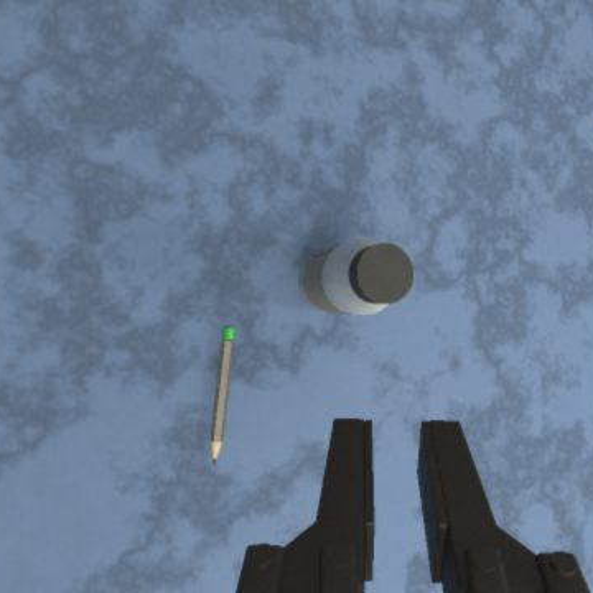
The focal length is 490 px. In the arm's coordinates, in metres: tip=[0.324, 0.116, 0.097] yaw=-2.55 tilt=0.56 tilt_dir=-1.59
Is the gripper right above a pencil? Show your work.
Pencil: at (223, 389)
Where the gripper would land: (277, 364)
Error right in the picture: about -0.036 m
Error up in the picture: about -0.013 m
Picture right, in the arm's axes = (cos(yaw), sin(yaw)) = (cos(-2.55), sin(-2.55)) = (-0.830, -0.558)
Picture up, in the arm's axes = (-sin(yaw), cos(yaw)) = (0.558, -0.830)
Move = error right * picture right + error up * picture up = -0.036 * (-0.830, -0.558) + (-0.013) * (0.558, -0.830) = (0.023, 0.031) m
New position = tip + move = (0.324, 0.116) + (0.023, 0.031) = (0.347, 0.147) m
Length of the move = sqrt(0.023^2 + 0.031^2) = 0.039 m
Lined up (within 0.02 m)? 0.039 >= 0.02, so no
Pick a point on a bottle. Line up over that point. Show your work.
Bottle: at (356, 277)
Where the gripper would land: (277, 364)
Error right in the picture: about 0.019 m
Error up in the picture: about 0.053 m
Picture right, in the arm's axes = (cos(yaw), sin(yaw)) = (cos(-2.55), sin(-2.55)) = (-0.830, -0.558)
Picture up, in the arm's axes = (-sin(yaw), cos(yaw)) = (0.558, -0.830)
Move = error right * picture right + error up * picture up = 0.019 * (-0.830, -0.558) + 0.053 * (0.558, -0.830) = (0.014, -0.055) m
New position = tip + move = (0.324, 0.116) + (0.014, -0.055) = (0.338, 0.061) m
Length of the move = sqrt(0.014^2 + (-0.055)^2) = 0.057 m
Lined up to begin with (within 0.02 m)? 0.057 >= 0.02, so no
